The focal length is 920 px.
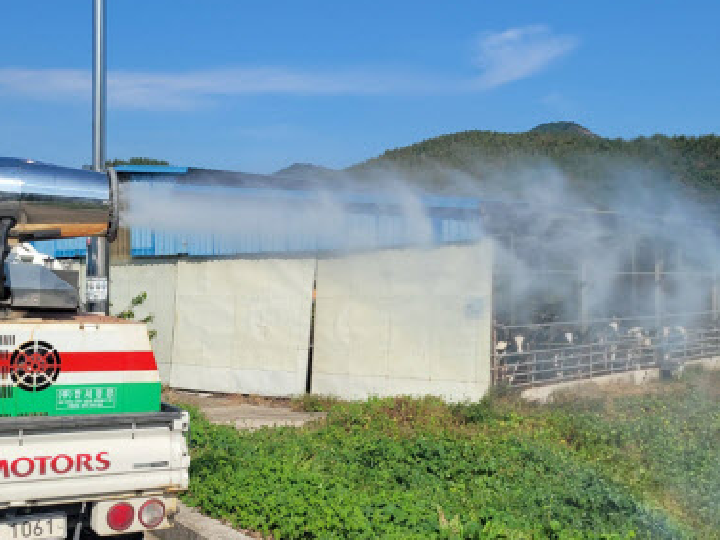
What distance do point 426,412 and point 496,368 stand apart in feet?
7.04

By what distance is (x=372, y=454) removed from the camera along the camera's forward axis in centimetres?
967

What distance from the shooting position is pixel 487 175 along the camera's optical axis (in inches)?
1058

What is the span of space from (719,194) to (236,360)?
1164 inches

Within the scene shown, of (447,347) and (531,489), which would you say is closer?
(531,489)

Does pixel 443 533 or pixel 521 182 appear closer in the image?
pixel 443 533

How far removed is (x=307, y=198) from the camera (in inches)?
707

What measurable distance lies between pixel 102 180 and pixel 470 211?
40.8 feet

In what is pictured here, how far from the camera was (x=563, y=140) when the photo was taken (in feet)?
233

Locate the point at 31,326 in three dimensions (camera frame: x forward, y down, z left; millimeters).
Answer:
(5582, 346, 2003)

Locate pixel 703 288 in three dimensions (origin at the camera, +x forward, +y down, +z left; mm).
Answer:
(25392, 517, -9373)

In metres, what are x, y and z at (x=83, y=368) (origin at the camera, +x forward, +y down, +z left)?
(5.73, 0.62, 1.74)

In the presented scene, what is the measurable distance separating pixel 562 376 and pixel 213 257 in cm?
715

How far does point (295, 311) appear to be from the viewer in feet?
52.7

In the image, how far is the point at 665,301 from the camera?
2415 cm

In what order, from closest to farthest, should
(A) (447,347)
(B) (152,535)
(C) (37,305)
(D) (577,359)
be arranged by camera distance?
(C) (37,305)
(B) (152,535)
(A) (447,347)
(D) (577,359)

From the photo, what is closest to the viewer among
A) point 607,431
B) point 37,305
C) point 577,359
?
point 37,305

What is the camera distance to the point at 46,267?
25.0 feet

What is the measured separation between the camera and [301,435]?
37.0 feet

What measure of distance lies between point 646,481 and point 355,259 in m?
6.74

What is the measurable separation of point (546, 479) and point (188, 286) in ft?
33.7

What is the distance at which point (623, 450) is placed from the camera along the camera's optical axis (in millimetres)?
11289

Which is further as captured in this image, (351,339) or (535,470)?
(351,339)
